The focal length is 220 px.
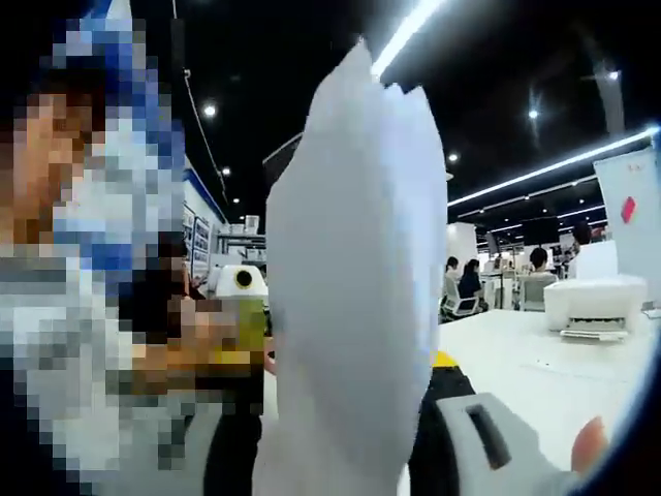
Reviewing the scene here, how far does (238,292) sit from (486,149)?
3764 mm

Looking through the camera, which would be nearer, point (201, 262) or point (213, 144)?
point (213, 144)

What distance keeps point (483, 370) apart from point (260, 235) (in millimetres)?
4782

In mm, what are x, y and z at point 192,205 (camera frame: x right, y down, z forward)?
(-2228, -736, 2927)

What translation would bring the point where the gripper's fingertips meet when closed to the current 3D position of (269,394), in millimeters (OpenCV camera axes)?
(-120, 195, 181)

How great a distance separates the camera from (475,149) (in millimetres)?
2557

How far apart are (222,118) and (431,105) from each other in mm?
2623

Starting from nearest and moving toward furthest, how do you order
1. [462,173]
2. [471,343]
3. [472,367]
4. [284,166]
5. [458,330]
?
[472,367]
[471,343]
[458,330]
[284,166]
[462,173]

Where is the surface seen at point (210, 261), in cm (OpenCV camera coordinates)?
(-253.9, 23.2, 405.4)

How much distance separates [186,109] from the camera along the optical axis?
5.753 ft

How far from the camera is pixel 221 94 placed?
1.789m

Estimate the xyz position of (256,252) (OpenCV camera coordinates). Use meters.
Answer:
(-1.675, 0.040, 4.681)

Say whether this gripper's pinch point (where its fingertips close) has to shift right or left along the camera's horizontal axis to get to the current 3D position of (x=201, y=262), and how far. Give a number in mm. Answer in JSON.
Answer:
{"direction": "left", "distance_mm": 2406}

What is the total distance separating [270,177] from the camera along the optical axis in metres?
1.079

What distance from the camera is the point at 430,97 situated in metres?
1.841

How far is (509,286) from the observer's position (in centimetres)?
313.3

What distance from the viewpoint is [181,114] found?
5.900ft

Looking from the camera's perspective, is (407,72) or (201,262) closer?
(407,72)

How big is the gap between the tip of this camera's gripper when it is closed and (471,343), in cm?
58.0

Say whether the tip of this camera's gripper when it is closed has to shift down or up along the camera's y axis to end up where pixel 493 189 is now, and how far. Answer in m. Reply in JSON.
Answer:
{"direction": "up", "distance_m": 1.284}

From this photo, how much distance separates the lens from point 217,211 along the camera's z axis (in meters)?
4.297

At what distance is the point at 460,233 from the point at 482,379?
20.232ft

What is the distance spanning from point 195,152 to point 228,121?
0.884 m

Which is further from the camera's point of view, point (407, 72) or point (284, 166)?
point (407, 72)

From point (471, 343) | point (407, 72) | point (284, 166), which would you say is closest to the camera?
point (471, 343)

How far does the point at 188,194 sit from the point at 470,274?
4.346 m

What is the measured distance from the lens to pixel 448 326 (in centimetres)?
72.3
